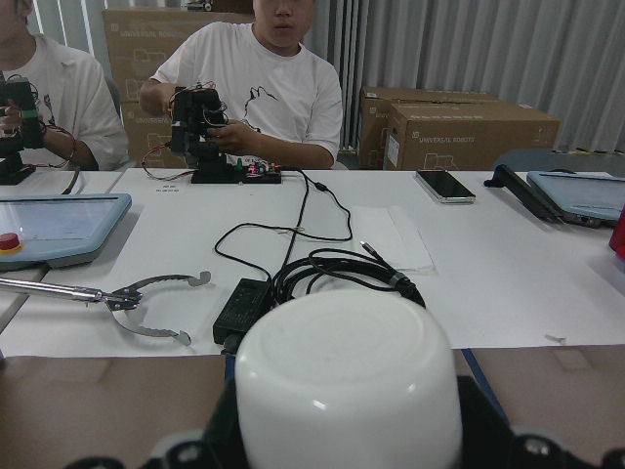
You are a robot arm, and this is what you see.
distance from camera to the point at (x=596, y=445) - 375 mm
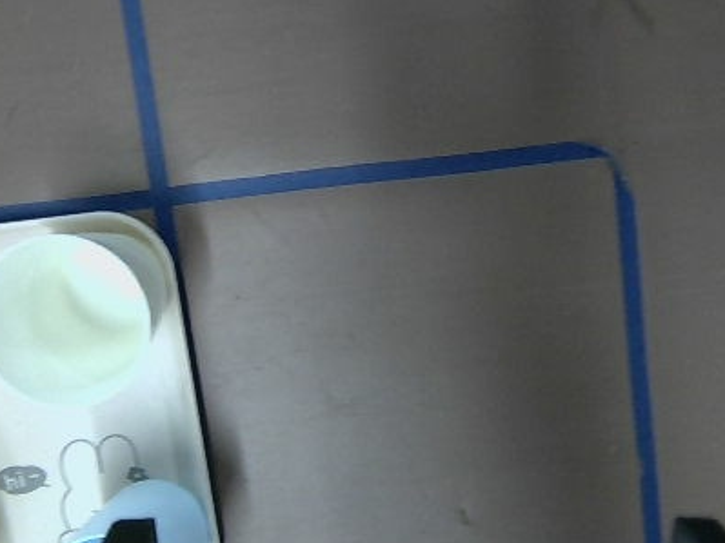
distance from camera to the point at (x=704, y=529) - 141 mm
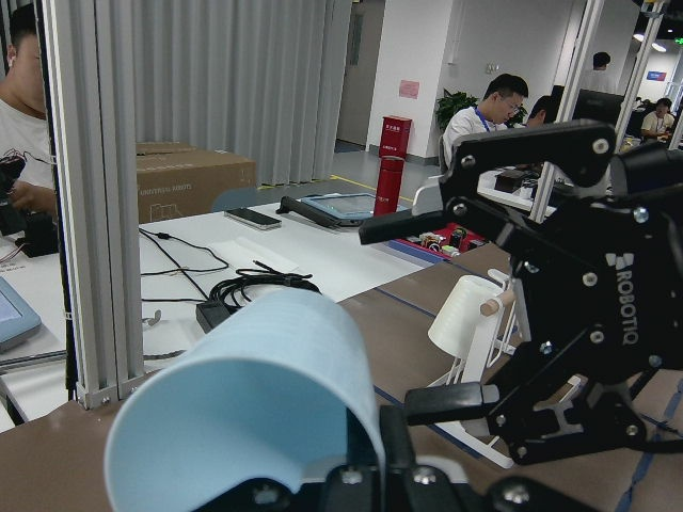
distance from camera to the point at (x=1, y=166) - 1004 mm
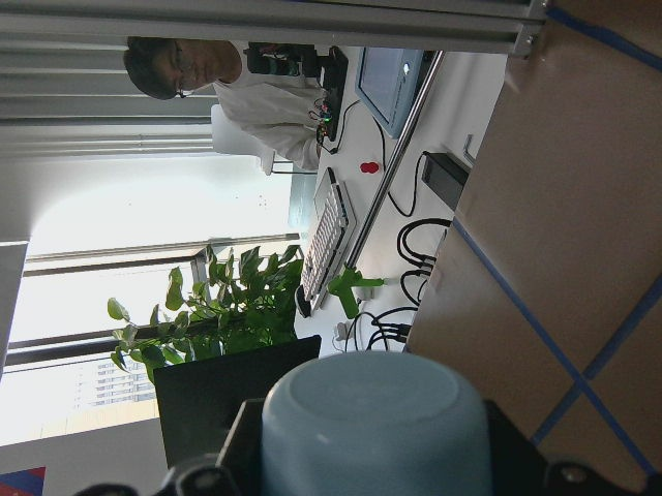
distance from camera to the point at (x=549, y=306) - 453 mm
